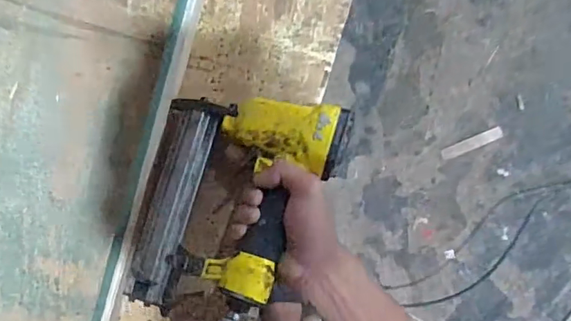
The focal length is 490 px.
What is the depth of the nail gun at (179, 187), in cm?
48.1
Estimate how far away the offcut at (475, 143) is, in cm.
131.3
